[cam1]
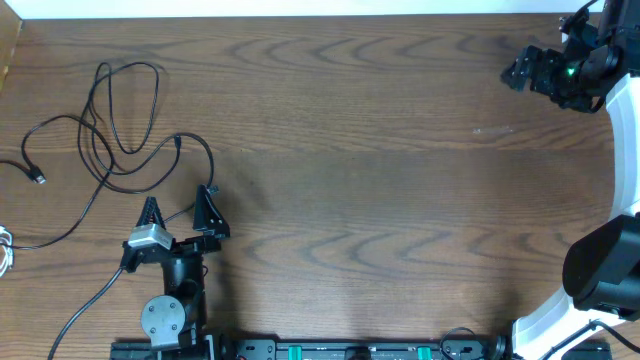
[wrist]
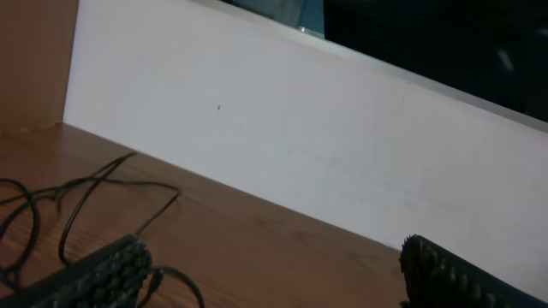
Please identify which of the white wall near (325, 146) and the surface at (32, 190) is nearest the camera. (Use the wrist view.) The surface at (32, 190)
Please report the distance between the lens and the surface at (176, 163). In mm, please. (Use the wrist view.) 654 mm
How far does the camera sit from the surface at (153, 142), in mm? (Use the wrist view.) 646 mm
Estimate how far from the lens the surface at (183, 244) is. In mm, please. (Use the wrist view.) 420 mm
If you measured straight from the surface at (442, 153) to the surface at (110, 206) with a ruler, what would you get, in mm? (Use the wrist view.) 641 mm
